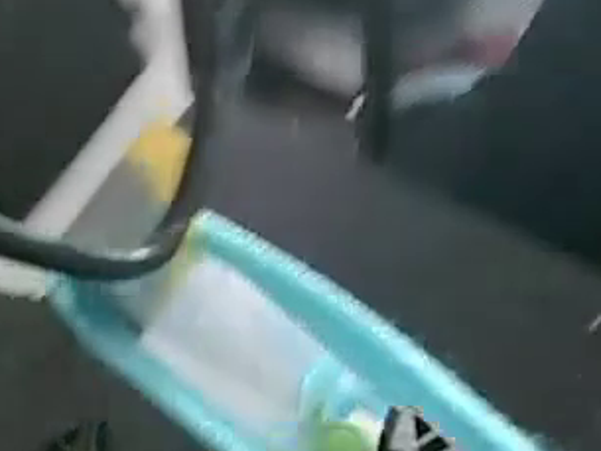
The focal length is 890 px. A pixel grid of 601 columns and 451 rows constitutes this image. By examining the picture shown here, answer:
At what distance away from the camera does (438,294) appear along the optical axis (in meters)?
0.441

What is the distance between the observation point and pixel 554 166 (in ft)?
2.466

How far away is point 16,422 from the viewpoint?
31.8 centimetres

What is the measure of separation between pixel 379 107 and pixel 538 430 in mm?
501

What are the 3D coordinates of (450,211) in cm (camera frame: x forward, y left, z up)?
(52.0, -8.4, 0.7)

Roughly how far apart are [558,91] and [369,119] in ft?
0.571

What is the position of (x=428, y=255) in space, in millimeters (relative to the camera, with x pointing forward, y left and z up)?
(473, -66, -16)

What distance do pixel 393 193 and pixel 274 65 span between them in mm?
1402

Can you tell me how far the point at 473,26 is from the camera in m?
0.743

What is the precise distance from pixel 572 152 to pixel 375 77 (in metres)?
0.180

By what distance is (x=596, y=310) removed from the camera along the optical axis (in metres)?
0.449

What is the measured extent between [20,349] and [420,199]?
0.860 feet

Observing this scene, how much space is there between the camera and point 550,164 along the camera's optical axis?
753 millimetres

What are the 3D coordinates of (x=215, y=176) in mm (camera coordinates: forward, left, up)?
(519, 49, 29)

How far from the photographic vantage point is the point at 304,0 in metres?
1.810

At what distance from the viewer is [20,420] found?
0.319m

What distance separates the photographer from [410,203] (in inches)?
20.60
